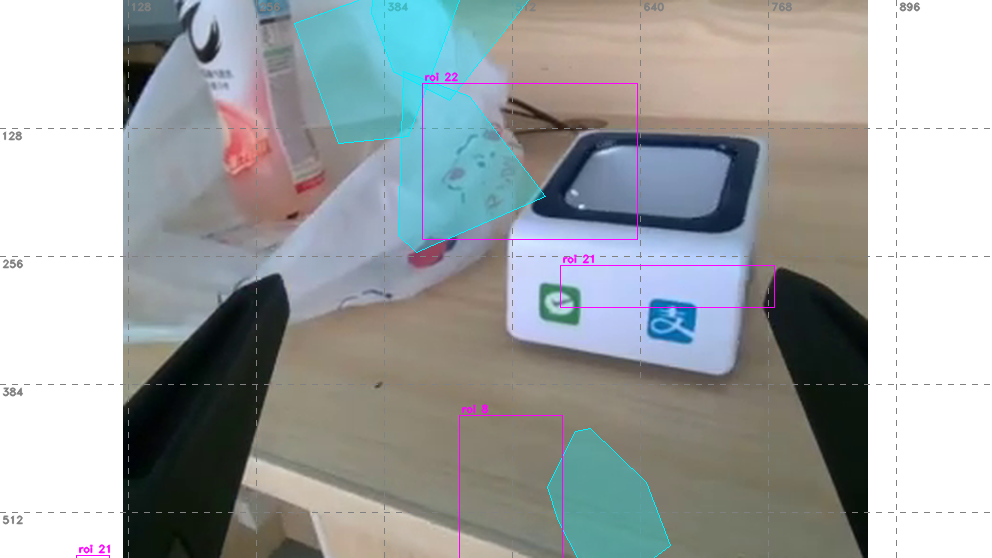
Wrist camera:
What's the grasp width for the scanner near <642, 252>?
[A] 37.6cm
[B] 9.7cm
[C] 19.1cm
[B]
